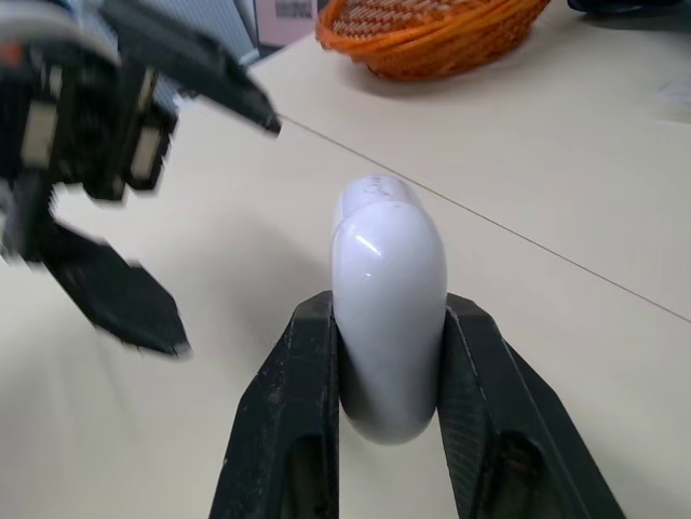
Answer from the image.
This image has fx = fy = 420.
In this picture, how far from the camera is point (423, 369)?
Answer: 2.9 inches
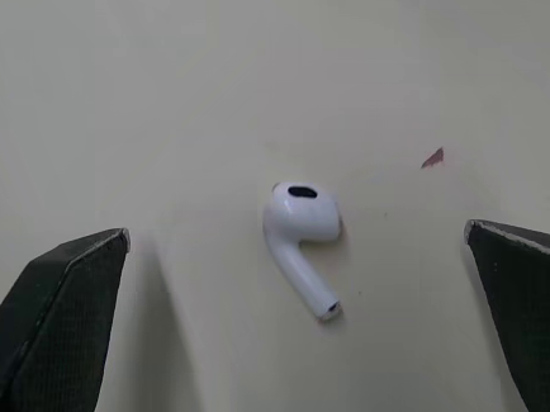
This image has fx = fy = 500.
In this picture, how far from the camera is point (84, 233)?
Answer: 4.4 inches
